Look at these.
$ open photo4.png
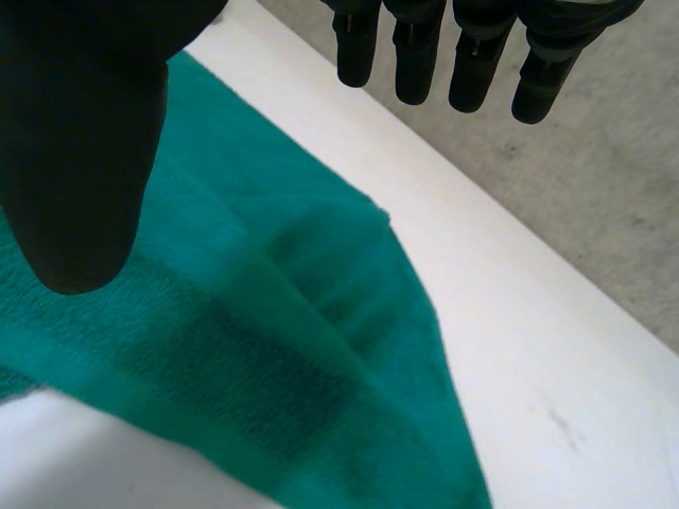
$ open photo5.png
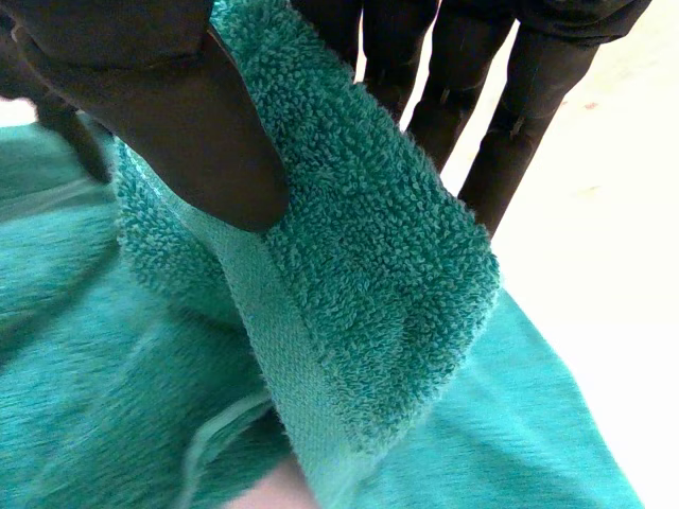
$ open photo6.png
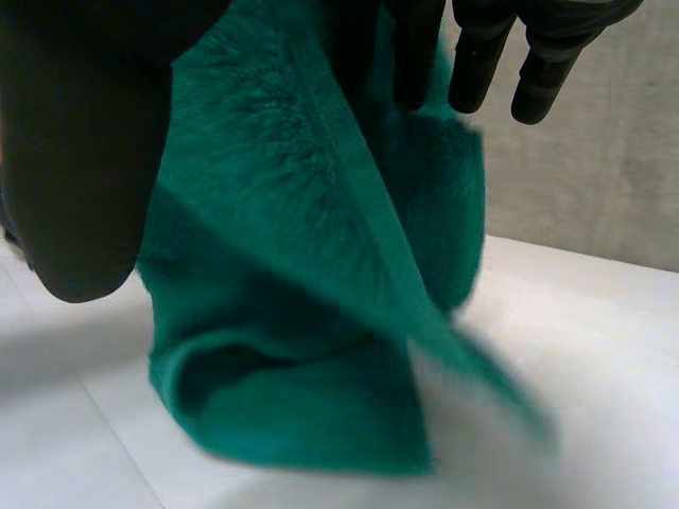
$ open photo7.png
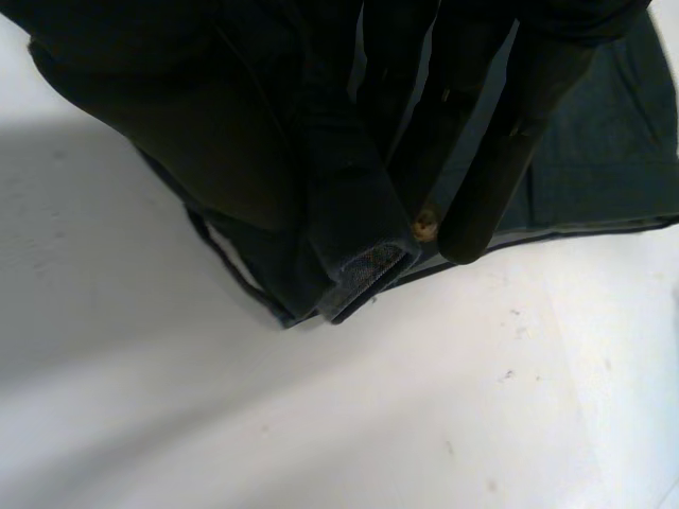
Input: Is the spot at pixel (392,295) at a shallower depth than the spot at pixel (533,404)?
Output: Yes.
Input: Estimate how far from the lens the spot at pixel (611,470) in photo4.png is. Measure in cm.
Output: 31.7
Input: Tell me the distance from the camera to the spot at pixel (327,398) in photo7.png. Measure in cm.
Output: 17.3
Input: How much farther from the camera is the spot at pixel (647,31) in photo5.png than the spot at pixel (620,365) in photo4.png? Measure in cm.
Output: 8.6
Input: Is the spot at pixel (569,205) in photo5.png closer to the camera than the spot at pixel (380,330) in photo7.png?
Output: No.
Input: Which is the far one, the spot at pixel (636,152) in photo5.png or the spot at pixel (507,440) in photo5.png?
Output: spot at pixel (636,152) in photo5.png
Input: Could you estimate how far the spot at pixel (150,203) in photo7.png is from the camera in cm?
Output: 15.2
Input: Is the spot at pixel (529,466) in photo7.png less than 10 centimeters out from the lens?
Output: No.
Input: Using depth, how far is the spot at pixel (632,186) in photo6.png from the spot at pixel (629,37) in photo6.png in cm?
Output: 16.5
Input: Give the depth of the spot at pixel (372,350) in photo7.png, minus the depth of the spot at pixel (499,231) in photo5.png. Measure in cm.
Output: -30.8
